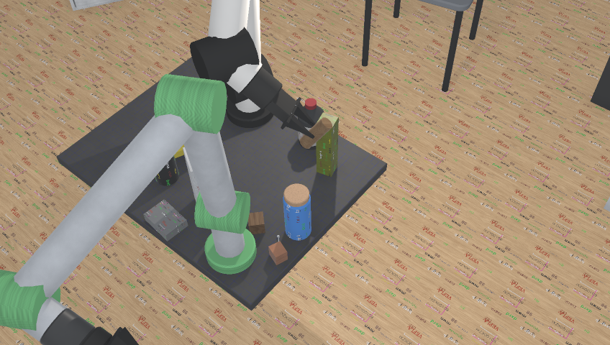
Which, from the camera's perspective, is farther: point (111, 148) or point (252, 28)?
point (111, 148)

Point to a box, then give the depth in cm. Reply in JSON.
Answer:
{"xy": [328, 148], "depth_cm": 167.9}

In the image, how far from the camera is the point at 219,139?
1.252 meters

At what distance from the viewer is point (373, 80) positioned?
3.026 meters

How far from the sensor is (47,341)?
113.4cm

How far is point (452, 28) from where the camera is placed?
3236 mm

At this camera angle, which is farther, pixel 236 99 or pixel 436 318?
pixel 436 318

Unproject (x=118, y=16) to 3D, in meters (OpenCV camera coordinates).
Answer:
(-0.915, -0.767, 3.346)

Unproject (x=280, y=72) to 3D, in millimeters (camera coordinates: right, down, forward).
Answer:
(-112, -452, 3070)

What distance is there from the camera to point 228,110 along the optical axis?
1872 millimetres

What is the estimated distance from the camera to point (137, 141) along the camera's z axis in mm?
1142

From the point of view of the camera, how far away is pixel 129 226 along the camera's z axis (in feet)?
8.389

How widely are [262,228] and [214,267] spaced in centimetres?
15.1

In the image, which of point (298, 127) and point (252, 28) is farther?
point (252, 28)

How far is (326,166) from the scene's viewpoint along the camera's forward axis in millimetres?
1737

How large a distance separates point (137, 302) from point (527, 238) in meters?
1.414

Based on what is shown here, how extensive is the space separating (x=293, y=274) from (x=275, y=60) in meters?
1.124

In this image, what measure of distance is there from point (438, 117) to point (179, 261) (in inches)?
48.41
